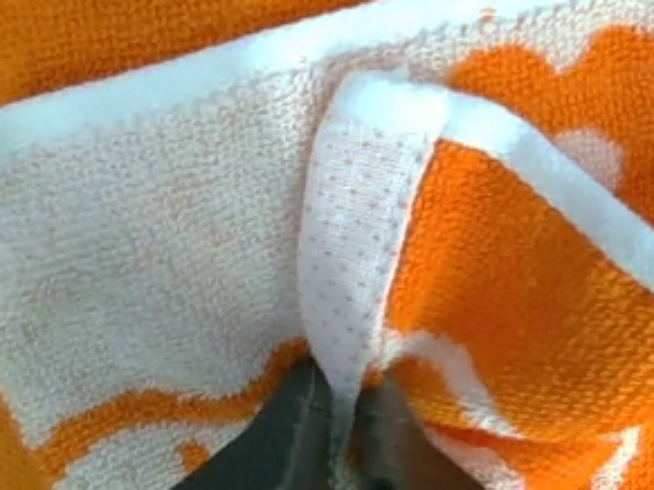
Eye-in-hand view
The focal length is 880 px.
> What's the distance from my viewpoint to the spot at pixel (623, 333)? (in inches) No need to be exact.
Around 5 inches.
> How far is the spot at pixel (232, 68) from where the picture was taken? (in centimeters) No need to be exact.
I'd estimate 12 centimeters.
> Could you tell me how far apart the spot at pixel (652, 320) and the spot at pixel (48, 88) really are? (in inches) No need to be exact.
About 4 inches, straight-line.
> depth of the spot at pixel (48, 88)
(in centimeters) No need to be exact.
Looks like 12 centimeters.
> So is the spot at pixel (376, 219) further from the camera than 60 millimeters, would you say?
Yes.
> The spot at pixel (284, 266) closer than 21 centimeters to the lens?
Yes.
